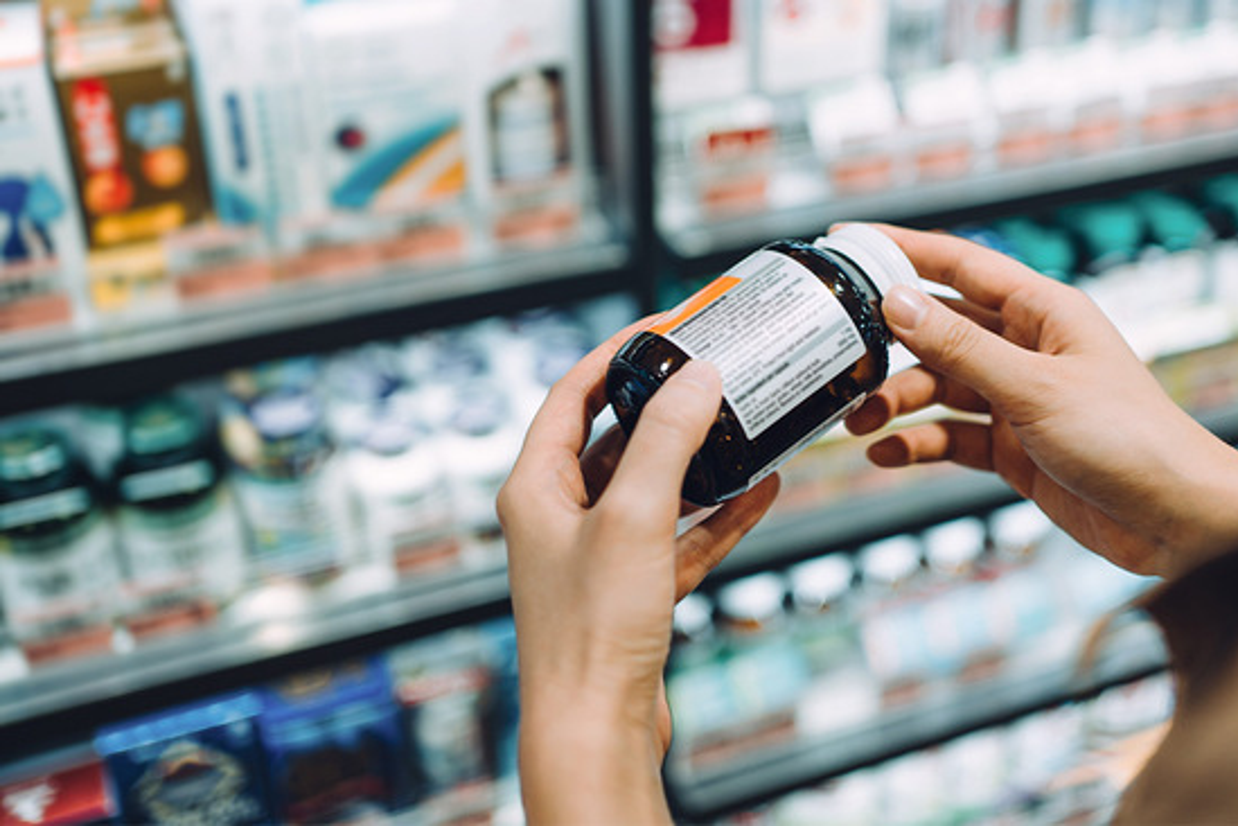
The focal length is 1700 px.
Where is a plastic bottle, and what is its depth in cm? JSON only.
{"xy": [772, 353], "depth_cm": 59.5}
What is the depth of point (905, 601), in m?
1.072
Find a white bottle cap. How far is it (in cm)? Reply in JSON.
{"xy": [873, 256], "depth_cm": 64.6}
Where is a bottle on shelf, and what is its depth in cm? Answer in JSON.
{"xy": [174, 520], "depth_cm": 81.7}
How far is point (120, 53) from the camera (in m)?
0.749
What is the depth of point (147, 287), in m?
0.785
